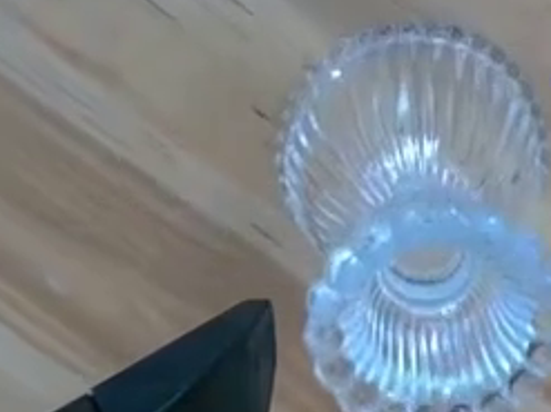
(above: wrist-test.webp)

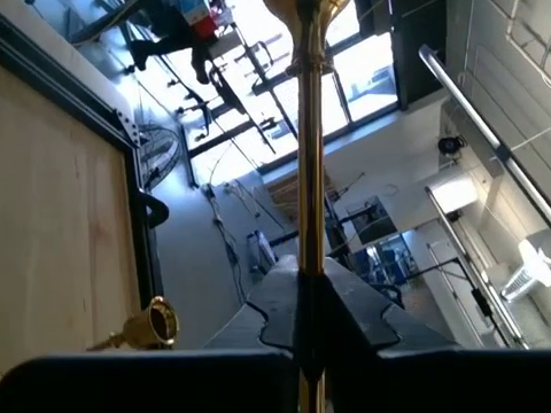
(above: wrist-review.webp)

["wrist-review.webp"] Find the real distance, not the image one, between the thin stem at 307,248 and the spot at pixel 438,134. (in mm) 5472mm
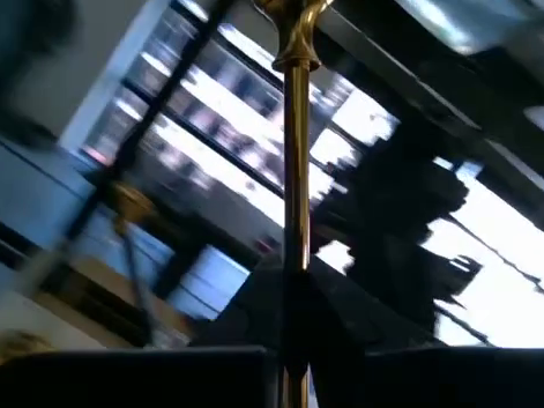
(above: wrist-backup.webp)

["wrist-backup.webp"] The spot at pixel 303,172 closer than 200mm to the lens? yep
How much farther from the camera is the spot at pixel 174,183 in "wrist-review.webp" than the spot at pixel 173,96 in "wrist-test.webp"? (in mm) 2909mm
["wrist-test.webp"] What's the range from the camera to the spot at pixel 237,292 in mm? 222mm
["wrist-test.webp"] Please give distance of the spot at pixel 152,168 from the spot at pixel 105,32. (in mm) 38mm
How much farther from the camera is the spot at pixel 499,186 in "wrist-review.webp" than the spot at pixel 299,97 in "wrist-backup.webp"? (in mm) 4420mm
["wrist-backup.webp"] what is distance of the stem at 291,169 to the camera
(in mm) 95mm
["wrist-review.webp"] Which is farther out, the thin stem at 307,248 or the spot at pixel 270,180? the spot at pixel 270,180
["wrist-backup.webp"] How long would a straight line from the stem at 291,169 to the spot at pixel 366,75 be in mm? 2186mm
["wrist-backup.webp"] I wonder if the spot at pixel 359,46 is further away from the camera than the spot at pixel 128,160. yep
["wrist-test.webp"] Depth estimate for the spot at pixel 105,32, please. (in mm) 197mm
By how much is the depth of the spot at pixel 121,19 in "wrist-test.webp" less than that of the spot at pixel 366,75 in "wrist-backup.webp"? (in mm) 1902mm
